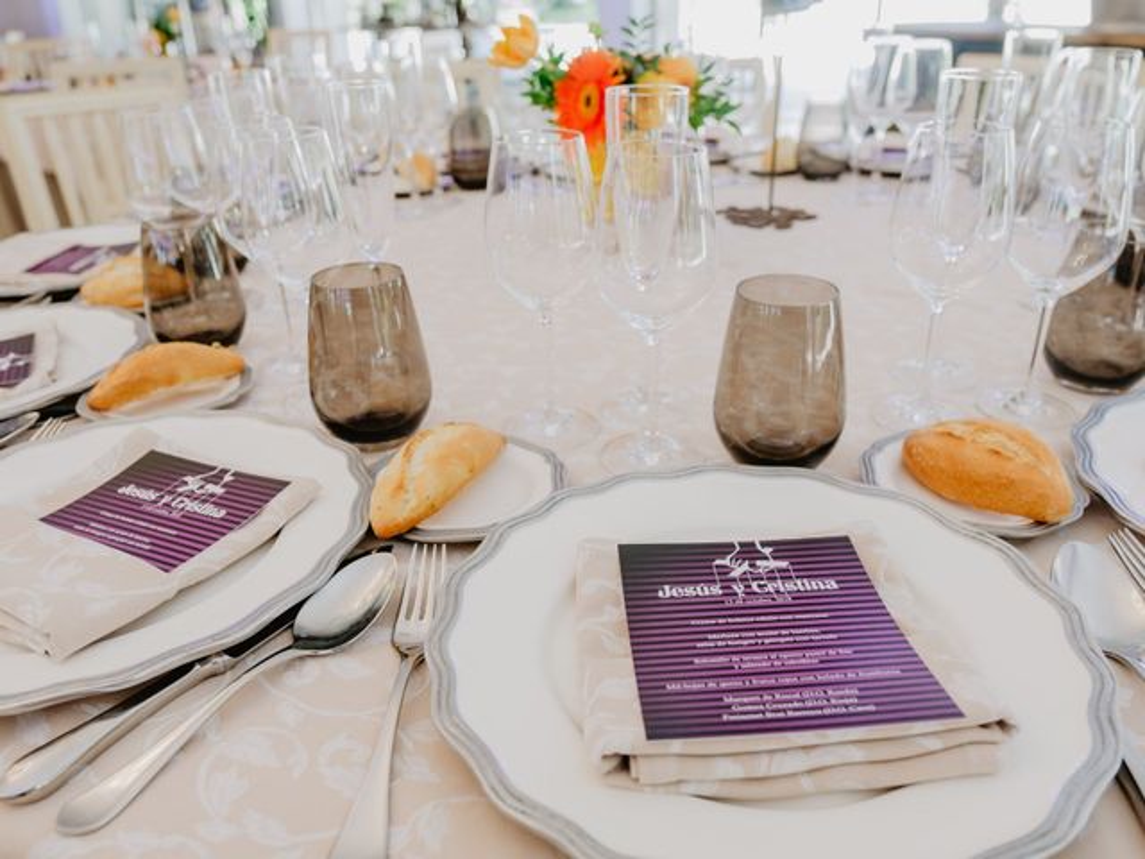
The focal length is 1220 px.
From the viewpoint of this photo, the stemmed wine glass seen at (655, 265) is 26.8 inches away.
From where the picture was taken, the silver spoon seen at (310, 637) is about 21.3 inches away.
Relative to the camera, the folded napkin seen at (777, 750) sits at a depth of 18.1 inches.
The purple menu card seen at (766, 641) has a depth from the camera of 19.9 inches.
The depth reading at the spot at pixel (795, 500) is 24.3 inches.
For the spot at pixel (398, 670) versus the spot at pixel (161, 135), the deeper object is the spot at pixel (161, 135).
